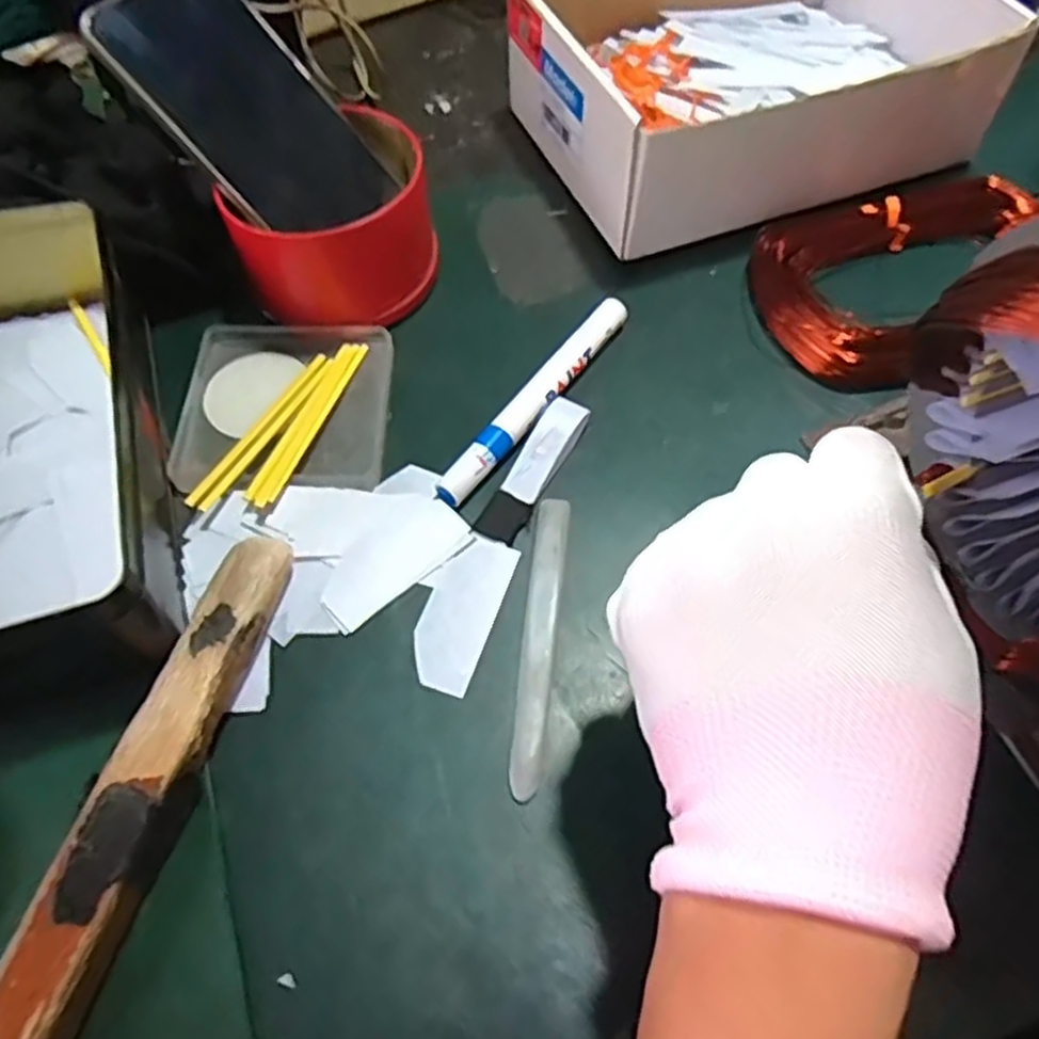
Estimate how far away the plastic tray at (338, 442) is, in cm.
39.2
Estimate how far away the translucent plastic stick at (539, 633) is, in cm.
33.0
